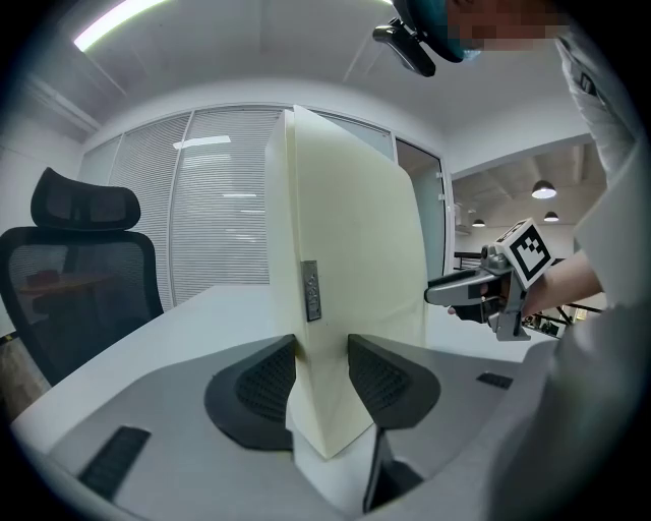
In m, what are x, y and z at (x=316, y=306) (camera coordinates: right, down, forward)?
(-0.004, 0.030, 0.100)

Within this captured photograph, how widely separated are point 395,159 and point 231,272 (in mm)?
1973

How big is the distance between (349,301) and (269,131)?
65.13 inches

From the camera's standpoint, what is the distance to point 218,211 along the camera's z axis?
107.9cm

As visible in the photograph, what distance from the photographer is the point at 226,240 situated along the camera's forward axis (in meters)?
1.115

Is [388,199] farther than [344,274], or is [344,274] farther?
[388,199]

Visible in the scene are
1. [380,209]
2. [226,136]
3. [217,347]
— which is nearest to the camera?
[380,209]

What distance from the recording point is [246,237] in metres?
1.156

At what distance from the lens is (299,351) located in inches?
3.80

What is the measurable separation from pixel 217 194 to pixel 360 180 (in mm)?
1390

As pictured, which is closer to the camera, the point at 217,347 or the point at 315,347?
the point at 315,347

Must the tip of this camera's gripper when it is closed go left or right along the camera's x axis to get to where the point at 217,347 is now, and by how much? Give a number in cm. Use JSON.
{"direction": "left", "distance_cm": 21.8}

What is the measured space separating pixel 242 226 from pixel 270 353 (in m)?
1.281

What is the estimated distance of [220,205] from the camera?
107.9cm

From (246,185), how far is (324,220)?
4.381 feet

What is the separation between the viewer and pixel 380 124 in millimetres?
1332

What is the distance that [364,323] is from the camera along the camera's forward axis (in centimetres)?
11.8

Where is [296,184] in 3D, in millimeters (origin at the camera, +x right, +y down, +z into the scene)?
(-18, -53, 99)

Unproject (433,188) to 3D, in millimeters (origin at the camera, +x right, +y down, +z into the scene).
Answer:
(1537, -1011, 1746)

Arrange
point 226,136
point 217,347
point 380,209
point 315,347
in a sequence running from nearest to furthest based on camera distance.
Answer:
point 315,347 → point 380,209 → point 217,347 → point 226,136

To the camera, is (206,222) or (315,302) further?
(206,222)

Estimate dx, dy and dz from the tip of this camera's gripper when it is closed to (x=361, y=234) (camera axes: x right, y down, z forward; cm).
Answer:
(2.3, -7.5, 1.2)

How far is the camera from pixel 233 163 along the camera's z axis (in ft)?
3.515

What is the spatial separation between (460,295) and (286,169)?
24.2cm

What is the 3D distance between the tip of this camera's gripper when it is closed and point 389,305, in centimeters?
6.2

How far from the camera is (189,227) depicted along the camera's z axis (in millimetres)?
1022

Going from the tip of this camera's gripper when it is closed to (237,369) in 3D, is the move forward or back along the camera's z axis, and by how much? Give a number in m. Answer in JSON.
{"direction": "back", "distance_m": 0.059}
